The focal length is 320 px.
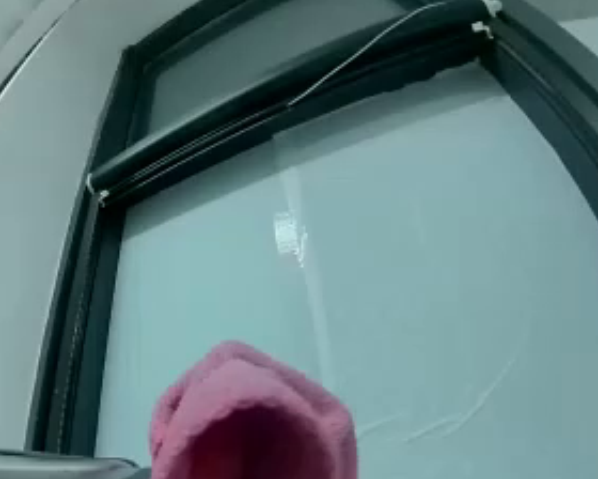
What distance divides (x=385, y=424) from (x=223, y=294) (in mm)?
300

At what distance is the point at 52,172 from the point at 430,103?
0.791 m

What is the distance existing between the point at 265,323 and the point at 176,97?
0.892m

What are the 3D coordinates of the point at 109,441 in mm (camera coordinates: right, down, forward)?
(-297, 333, 400)

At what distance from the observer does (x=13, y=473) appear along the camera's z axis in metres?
0.067

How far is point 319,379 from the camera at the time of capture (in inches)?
15.23

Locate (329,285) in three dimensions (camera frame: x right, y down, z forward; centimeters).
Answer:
(4.3, 6.1, 45.5)

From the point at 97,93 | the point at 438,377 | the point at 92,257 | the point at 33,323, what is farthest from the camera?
the point at 97,93

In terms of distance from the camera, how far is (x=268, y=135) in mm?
649

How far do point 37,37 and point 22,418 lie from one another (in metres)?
1.643

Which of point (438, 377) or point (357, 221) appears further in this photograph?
point (357, 221)

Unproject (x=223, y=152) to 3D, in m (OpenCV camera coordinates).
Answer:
(-0.145, -0.179, 0.658)

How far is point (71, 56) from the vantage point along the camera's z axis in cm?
83.8

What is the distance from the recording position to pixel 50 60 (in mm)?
734

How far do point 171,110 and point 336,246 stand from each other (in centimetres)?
78.6

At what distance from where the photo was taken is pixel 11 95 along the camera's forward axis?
0.565 meters

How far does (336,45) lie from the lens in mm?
555

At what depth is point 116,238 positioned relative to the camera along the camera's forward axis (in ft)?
2.140

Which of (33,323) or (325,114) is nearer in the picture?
(33,323)

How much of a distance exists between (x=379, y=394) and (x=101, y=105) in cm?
109.5

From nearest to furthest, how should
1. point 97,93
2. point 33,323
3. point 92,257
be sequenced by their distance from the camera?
1. point 33,323
2. point 92,257
3. point 97,93

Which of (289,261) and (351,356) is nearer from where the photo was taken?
(351,356)

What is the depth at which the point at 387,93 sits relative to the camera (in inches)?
24.52
